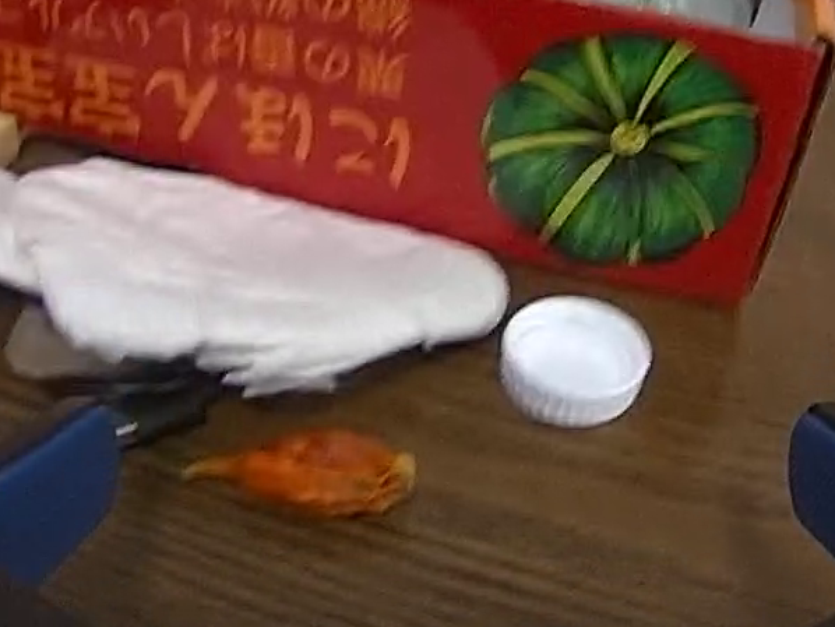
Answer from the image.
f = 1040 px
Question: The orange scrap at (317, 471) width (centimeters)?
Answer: 1.5cm

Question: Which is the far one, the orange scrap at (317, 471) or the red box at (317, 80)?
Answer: the red box

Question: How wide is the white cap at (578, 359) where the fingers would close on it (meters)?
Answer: 0.032m

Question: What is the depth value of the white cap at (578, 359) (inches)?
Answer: 8.1in

